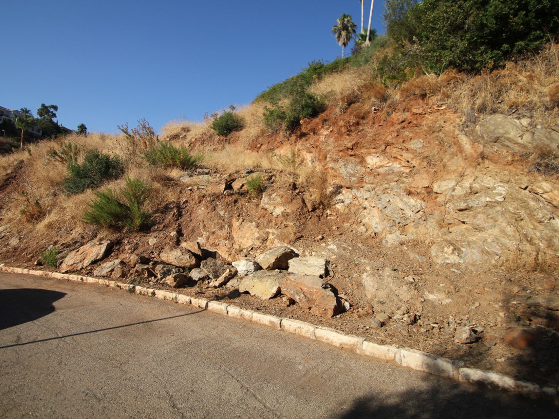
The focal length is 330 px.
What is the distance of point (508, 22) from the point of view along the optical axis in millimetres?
8036

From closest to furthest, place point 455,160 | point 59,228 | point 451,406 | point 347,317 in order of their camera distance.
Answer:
point 451,406 < point 347,317 < point 455,160 < point 59,228

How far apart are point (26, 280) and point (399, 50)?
492 inches

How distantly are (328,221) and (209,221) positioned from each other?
3373 mm

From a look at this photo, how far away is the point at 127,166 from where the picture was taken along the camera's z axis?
13163 millimetres

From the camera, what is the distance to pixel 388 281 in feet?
21.1

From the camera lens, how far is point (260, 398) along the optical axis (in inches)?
139

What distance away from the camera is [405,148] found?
834 cm

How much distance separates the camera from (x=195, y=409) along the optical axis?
129 inches

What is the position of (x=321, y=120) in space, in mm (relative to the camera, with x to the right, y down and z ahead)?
(1376, -2976, 11148)

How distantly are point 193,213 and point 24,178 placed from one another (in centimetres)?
1106

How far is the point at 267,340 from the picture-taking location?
5036 mm

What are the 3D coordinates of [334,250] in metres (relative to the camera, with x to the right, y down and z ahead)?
(1.27, 0.94, 7.73)

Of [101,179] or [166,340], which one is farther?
[101,179]

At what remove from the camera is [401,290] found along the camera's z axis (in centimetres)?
618

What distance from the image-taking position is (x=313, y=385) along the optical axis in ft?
12.7

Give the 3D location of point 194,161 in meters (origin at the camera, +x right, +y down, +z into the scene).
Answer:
(-3.21, -1.80, 12.40)

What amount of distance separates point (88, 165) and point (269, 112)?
24.0 feet

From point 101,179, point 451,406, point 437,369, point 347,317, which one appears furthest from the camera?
point 101,179

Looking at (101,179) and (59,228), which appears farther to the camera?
(101,179)

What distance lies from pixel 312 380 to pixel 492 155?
582 cm

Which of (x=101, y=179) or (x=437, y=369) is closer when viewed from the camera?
(x=437, y=369)

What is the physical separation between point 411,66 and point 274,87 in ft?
29.5
